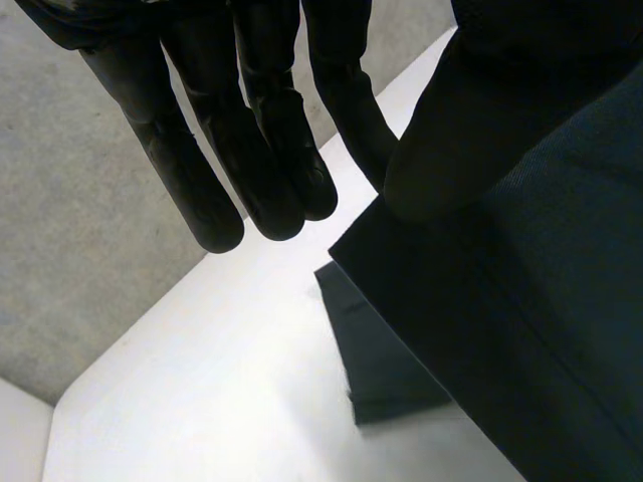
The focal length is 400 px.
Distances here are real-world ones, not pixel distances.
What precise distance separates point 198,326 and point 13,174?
1.284 feet

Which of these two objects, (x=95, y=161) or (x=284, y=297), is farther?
(x=95, y=161)

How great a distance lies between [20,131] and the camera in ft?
2.04

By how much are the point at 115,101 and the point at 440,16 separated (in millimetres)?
781

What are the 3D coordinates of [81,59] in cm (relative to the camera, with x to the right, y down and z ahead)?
(-39.6, -30.4, 64.3)

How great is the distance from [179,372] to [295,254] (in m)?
0.23

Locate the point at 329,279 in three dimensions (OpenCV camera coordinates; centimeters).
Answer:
(0.8, 4.3, 47.7)

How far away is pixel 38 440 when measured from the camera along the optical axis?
0.61m

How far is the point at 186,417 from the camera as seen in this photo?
44.8 centimetres

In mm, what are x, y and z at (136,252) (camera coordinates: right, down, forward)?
(-352, 16, 743)

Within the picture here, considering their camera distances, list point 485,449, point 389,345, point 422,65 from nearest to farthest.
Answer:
1. point 485,449
2. point 389,345
3. point 422,65

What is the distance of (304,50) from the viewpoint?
0.82m

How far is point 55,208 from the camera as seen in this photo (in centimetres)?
66.6

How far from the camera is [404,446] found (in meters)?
0.28

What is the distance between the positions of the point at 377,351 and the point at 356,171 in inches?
15.04

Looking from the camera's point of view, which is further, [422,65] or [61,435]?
[422,65]

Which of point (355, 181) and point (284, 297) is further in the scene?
point (355, 181)

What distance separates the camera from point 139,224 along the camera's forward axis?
0.73 meters

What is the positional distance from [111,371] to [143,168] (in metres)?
0.36

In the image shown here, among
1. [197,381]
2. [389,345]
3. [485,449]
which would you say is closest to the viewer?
[485,449]

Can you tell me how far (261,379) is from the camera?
16.52 inches

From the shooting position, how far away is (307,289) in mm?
488

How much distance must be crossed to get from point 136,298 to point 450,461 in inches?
26.36
